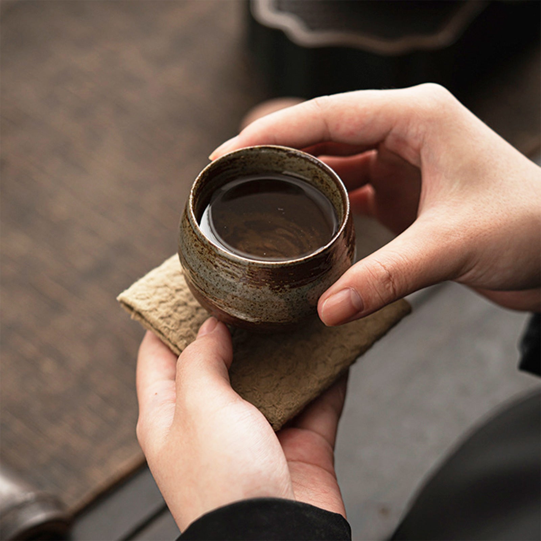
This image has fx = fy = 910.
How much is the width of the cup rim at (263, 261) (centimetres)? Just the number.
6
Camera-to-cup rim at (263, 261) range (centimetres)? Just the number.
35
